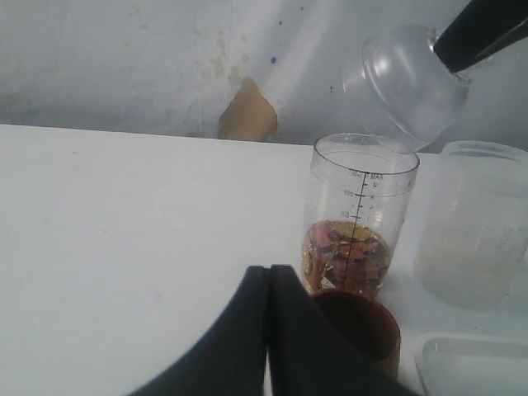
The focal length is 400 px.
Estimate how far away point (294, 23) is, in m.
0.680
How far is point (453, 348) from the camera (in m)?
0.348
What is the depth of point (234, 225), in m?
0.488
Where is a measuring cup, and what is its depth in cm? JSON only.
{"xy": [361, 181], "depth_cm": 30.3}
